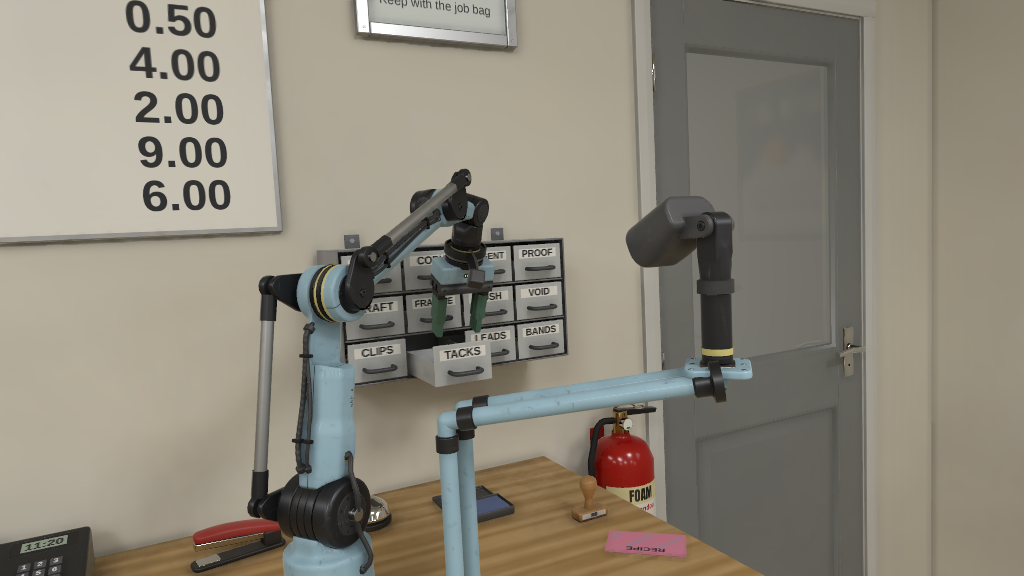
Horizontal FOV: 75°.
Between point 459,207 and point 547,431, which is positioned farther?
point 547,431

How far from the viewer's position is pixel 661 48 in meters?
1.658

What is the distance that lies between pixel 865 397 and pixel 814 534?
447mm

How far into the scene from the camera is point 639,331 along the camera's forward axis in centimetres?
166.8

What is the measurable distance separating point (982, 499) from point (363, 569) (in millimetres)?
2187

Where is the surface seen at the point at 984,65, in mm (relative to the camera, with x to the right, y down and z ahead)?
(1426, -671, 2024)

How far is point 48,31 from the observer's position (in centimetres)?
107.3

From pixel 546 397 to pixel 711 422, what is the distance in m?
1.286

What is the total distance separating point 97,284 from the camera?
1.133 meters

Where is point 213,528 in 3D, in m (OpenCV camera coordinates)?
(-0.489, 0.394, 1.100)

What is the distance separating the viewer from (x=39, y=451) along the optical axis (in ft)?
3.634

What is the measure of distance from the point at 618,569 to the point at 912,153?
1.794 meters

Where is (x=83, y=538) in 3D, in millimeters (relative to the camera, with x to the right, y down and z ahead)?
(-685, 400, 1072)

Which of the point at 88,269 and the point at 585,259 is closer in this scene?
the point at 88,269

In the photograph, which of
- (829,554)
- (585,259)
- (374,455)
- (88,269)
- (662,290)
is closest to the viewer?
(88,269)

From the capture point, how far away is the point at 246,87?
1.212 m

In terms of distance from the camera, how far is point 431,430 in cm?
142.6

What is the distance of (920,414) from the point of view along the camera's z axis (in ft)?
7.301

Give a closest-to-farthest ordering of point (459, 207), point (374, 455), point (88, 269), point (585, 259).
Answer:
point (459, 207) < point (88, 269) < point (374, 455) < point (585, 259)

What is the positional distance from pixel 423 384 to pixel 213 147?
0.610 meters

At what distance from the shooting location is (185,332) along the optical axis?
119.9 cm

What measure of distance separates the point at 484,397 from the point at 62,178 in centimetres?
85.9

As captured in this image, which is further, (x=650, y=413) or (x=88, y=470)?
(x=650, y=413)
